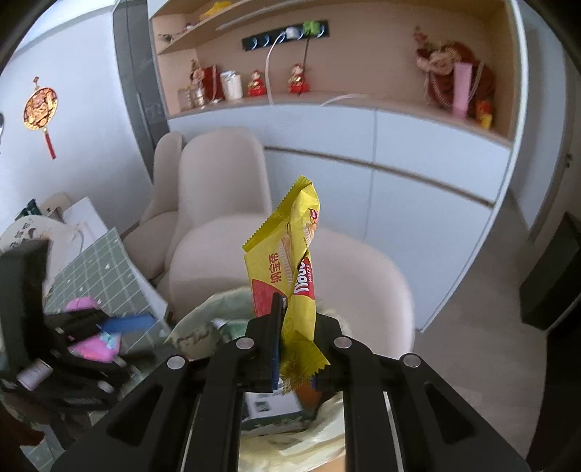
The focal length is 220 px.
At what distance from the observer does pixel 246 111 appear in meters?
0.78

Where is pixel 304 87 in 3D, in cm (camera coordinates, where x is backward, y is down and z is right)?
(-81.4, -68.8, 6.0)

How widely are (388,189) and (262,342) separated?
69.9 centimetres

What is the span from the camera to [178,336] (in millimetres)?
225

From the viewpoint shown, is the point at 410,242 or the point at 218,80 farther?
the point at 218,80

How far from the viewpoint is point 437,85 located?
0.52 metres

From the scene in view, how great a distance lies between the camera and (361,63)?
646mm

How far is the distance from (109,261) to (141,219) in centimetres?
96.3

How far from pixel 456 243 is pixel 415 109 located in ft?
1.46

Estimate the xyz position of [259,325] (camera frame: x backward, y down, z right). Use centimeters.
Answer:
(-9.3, 3.5, -1.3)

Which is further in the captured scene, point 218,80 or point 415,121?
point 218,80

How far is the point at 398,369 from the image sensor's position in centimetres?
6.4

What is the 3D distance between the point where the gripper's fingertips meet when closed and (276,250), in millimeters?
36

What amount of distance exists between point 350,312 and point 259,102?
0.82 m

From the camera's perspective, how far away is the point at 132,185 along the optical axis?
179.4cm

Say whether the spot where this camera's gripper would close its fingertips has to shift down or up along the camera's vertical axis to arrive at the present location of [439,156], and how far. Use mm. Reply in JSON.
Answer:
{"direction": "up", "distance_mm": 281}

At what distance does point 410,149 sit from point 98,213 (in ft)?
7.96

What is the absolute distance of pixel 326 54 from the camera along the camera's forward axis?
0.69 m

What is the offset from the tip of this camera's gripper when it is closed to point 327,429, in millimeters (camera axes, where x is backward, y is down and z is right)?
(-7, 115, 29)

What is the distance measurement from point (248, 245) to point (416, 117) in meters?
0.59

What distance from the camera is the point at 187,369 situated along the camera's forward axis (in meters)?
0.06

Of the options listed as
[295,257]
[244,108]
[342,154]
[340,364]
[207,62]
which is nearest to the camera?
[340,364]

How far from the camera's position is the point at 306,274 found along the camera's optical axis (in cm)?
9.4

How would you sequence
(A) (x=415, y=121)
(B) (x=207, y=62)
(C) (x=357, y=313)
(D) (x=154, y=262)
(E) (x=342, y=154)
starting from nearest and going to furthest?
(C) (x=357, y=313), (A) (x=415, y=121), (E) (x=342, y=154), (D) (x=154, y=262), (B) (x=207, y=62)

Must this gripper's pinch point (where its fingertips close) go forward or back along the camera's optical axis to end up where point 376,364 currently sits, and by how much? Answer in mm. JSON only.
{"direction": "back", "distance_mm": 63}

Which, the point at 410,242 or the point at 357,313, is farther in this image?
the point at 410,242

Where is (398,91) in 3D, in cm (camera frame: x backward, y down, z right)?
(-64.5, -58.9, 41.4)
